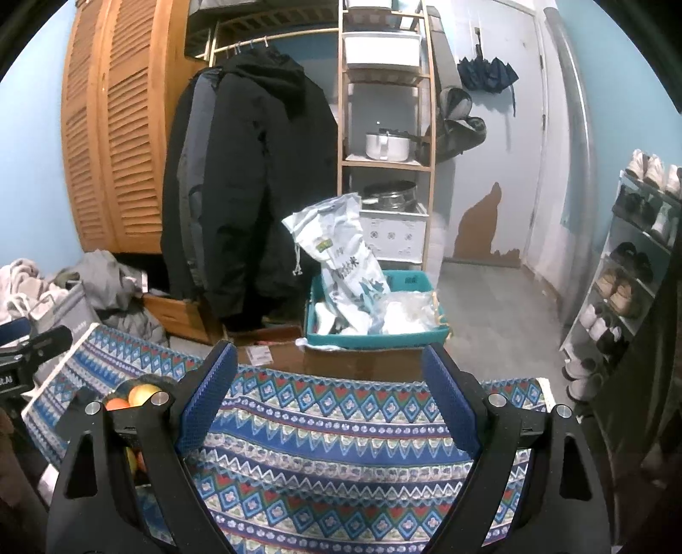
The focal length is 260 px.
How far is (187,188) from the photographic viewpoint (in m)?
0.594

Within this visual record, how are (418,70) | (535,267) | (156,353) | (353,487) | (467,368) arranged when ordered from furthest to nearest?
(535,267), (467,368), (418,70), (156,353), (353,487)

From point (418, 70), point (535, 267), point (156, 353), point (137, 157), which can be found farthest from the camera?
point (535, 267)

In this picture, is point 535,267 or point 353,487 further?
point 535,267

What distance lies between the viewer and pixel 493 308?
4.033 ft

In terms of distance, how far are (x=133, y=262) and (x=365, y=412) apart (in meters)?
1.147

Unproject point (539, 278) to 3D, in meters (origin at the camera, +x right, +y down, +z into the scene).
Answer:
(1.443, 0.016, 1.392)

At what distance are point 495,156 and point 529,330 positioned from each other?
3.449ft

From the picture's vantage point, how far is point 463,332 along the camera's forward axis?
1092 millimetres

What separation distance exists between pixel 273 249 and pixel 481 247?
1.484 metres

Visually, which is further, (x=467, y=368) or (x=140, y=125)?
(x=467, y=368)

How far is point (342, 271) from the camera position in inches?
25.02

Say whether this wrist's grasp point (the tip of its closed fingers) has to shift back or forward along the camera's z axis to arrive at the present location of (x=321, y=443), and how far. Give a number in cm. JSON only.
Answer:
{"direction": "forward", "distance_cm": 22.7}

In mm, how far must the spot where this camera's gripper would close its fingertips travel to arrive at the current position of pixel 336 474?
316

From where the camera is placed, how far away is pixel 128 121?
22.41 inches

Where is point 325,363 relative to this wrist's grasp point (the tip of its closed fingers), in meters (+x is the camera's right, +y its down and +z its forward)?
(-0.014, 0.187, 0.514)

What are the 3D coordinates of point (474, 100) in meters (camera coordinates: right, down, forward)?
(0.854, -1.035, 1.128)

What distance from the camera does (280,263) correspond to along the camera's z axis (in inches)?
29.00

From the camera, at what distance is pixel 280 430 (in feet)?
1.206

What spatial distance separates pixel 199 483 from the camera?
0.857ft

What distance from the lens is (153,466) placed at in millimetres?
41

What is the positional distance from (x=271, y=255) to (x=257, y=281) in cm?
9.3

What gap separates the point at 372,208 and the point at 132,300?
1.046 meters

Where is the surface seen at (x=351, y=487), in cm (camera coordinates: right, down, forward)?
(3.2, 30.8, 29.0)

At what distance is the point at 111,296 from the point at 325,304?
0.797m

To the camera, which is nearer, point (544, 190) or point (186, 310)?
point (186, 310)

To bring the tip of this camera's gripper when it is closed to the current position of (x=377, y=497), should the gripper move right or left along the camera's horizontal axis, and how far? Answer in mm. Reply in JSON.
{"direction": "right", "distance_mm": 67}
